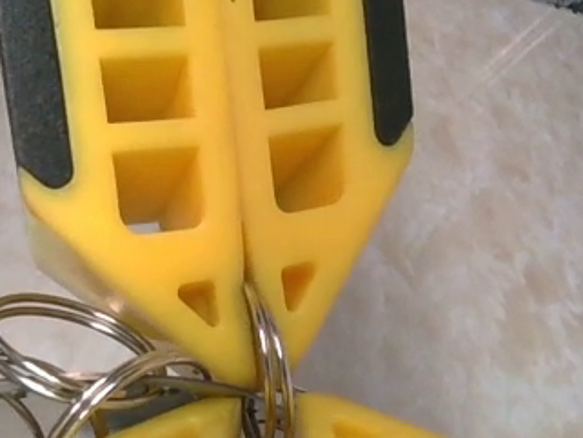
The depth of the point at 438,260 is 22.9 in.
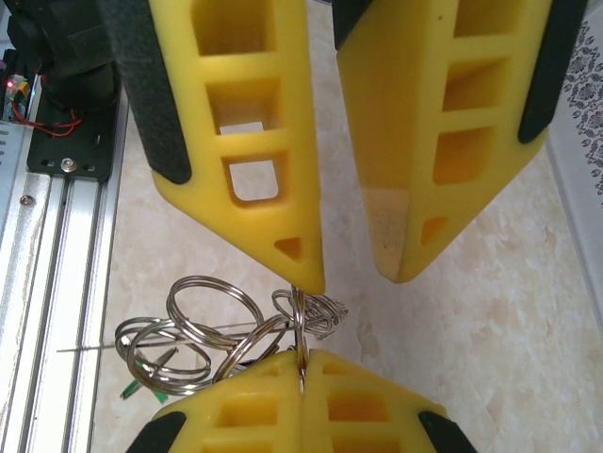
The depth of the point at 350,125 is 3.8 in.
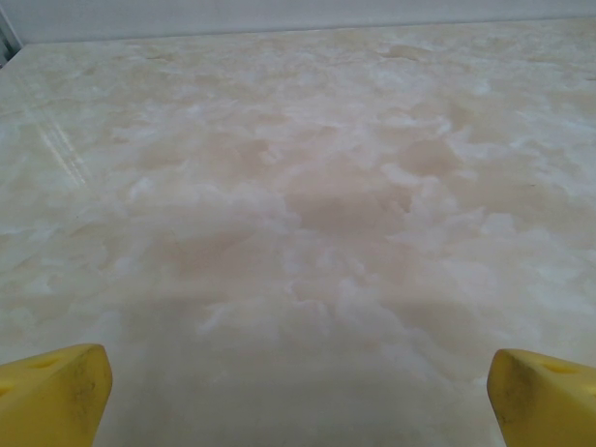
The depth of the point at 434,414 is 5.5 in.
